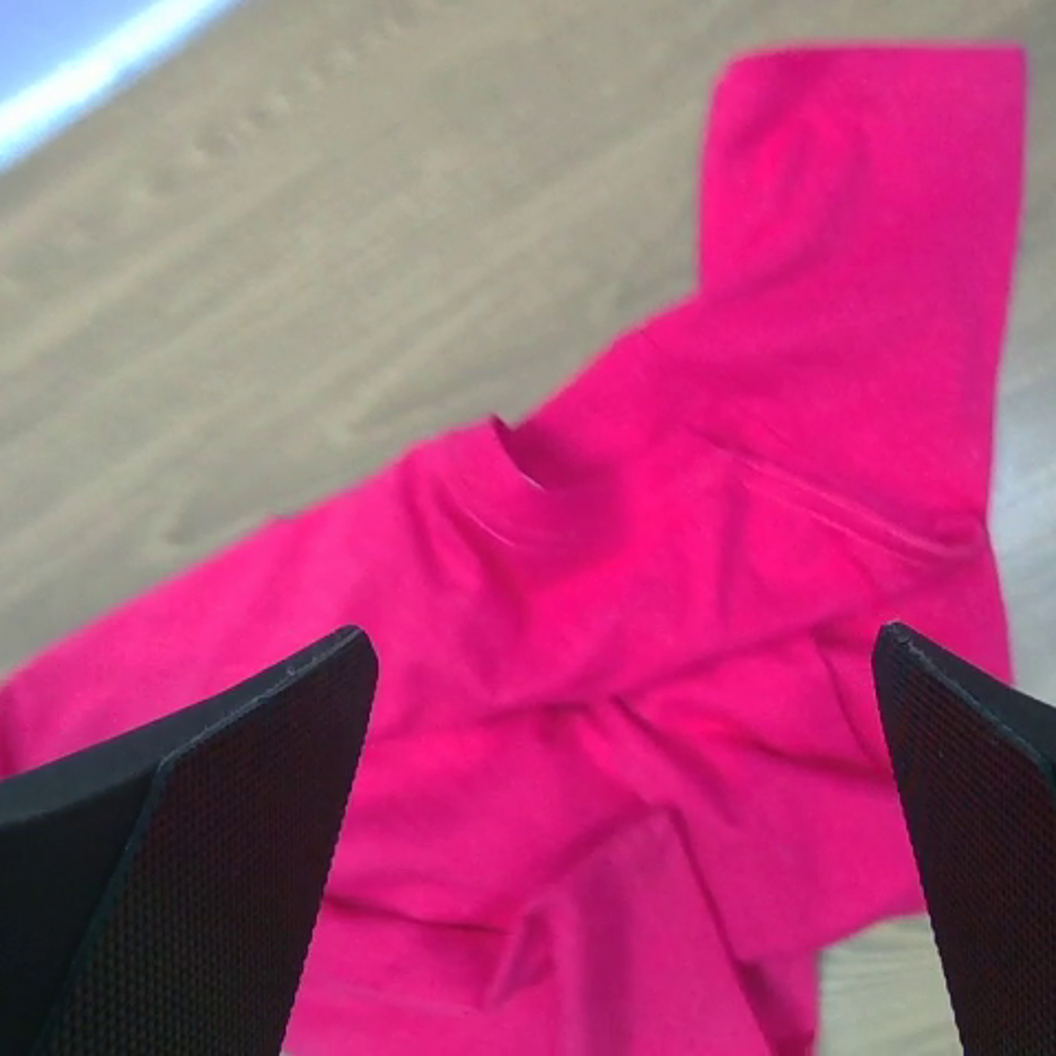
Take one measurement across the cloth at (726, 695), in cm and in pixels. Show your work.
Real size ≈ 23.2 cm
Edges: (493, 421), (908, 909)
Size in pixels = sqrt((908 - 493)^2 + (909 - 421)^2) = 641 px
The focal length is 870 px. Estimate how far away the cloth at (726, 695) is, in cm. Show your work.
Distance from the camera = focal length * real size / size in pixels = 870 * 23.2 / 641 = 31.5 cm
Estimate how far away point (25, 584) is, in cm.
42.7
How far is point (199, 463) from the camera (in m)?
0.41
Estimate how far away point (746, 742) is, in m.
0.32
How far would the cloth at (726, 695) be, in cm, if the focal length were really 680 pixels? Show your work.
Distance from the camera = focal length * real size / size in pixels = 680 * 23.2 / 641 = 24.6 cm
